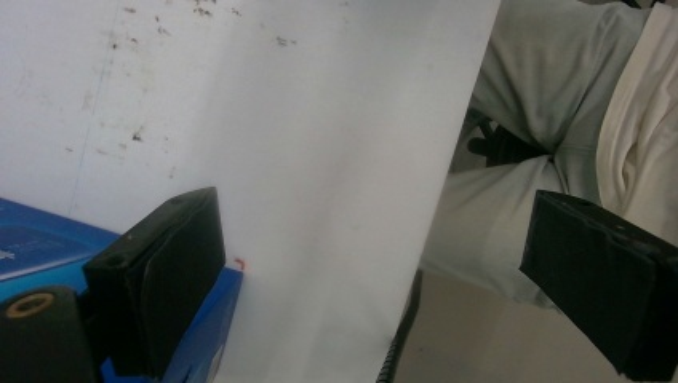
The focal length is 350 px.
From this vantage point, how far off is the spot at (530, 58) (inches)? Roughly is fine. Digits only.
16
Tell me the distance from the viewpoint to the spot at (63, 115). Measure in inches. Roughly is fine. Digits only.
11
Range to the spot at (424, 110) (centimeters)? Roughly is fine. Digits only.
29
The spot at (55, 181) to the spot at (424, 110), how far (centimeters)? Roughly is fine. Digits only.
31
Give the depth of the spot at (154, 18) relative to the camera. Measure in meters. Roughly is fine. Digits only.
0.28
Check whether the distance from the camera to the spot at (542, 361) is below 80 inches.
yes
